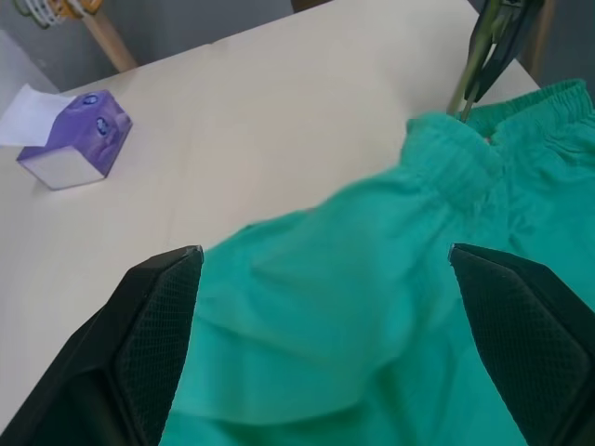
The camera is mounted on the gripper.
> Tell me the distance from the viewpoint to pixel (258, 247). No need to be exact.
about 11 inches
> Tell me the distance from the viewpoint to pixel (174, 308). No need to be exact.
about 3 inches
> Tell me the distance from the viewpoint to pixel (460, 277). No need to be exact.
about 4 inches
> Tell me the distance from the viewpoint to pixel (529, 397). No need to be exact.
about 3 inches
